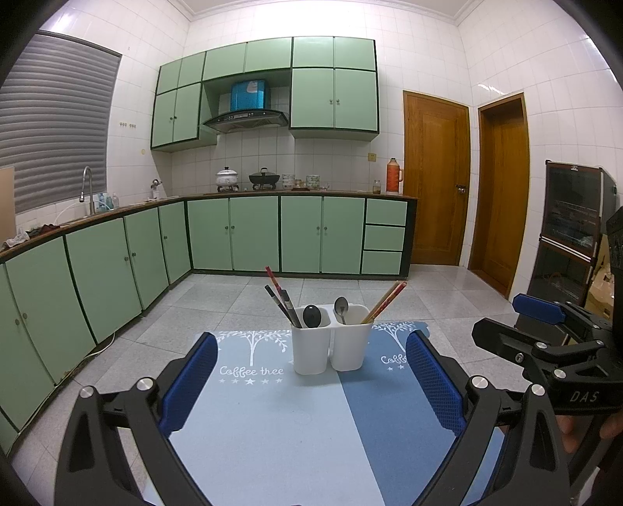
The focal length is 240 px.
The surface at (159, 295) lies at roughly 5.7 ft from the camera.
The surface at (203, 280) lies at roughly 6.9 ft from the camera.
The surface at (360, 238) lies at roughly 6.7 ft from the camera.
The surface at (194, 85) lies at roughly 5.5 ft from the camera.
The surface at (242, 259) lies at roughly 7.1 ft from the camera.
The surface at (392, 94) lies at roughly 6.6 ft from the camera.
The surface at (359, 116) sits 5.8 ft from the camera.
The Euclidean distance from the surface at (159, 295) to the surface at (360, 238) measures 6.0 ft.
